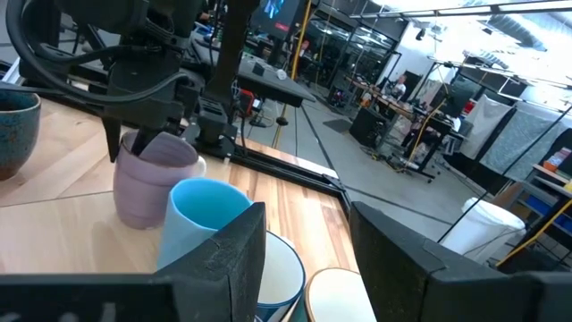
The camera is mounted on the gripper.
Going by the photo, to move the white blue-rimmed mug seen at x=282, y=283 to where the ribbed lilac mug seen at x=172, y=157 is, would you go right or left?
Left.
Assess: does a 100 mm forward motion of the gripper leave the fingertips short of the blue mug seen at x=207, y=202? (yes/no)
Yes.
Retreating from the white blue-rimmed mug seen at x=282, y=283: gripper down or up in the image?
Up.
The gripper won't move. Which way, right or left in this image, does the blue mug seen at x=207, y=202 have to travel to get in line with it?
Right.
Along the camera's depth axis, is the white blue-rimmed mug seen at x=282, y=283 farther or closer than the ribbed lilac mug seen at x=172, y=157?
Closer.
